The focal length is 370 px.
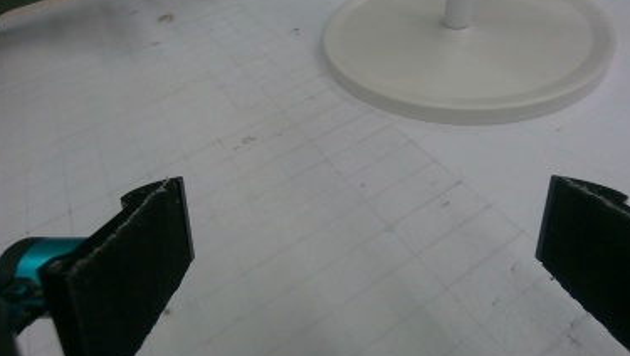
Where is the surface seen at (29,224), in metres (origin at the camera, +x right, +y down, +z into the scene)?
(-0.167, 0.027, 0.217)

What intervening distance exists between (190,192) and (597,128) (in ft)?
0.775

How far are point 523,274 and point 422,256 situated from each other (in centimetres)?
4.2

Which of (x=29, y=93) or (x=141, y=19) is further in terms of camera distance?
(x=141, y=19)

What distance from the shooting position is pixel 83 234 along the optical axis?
20.5 cm

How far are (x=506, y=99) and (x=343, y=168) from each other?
10.5cm

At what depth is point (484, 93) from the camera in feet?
0.720

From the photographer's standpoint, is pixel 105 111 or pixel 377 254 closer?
pixel 377 254

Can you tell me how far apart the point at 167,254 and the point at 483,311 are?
12.6 centimetres

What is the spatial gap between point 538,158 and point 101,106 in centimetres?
30.9

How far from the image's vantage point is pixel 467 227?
0.566 ft

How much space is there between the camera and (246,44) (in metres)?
0.327

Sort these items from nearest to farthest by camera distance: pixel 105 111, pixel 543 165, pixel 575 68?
pixel 543 165 → pixel 575 68 → pixel 105 111

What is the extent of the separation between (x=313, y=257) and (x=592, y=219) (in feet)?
0.389

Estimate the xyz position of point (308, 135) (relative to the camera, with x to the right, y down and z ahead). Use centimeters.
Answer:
(-0.4, -2.7, 23.3)

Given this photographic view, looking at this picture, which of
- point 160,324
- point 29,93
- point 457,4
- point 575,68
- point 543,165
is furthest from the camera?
point 29,93

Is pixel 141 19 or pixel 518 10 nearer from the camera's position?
pixel 518 10

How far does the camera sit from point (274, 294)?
165mm

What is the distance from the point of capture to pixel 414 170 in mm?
201

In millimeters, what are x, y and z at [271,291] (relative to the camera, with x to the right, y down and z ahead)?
(-20, 51, 166)

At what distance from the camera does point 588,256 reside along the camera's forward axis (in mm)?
77

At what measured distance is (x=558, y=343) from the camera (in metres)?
0.134

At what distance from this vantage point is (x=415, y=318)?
0.488 ft
